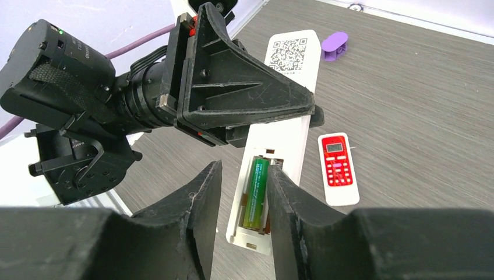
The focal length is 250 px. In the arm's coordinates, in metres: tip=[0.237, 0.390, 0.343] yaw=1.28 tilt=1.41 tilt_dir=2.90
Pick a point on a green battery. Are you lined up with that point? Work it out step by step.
Green battery: at (253, 218)
Going straight down, the gripper lands at: (249, 177)
Offset right in the picture ≈ 0.001 m
Offset up in the picture ≈ -0.026 m
Picture right, in the arm's axes = (cos(yaw), sin(yaw)) = (cos(1.28), sin(1.28)) = (0.287, 0.958)
Picture up, in the arm's axes = (-sin(yaw), cos(yaw)) = (-0.958, 0.287)
Move = offset right × picture right + offset up × picture up = 0.001 × (0.287, 0.958) + (-0.026) × (-0.958, 0.287) = (0.025, -0.007) m
Target = tip + move = (0.237, 0.390) + (0.025, -0.007) = (0.262, 0.383) m
Distance to move = √(0.025² + (-0.007)²) = 0.026 m
Lined up (within 0.02 m)? 0.026 ≥ 0.02, so no
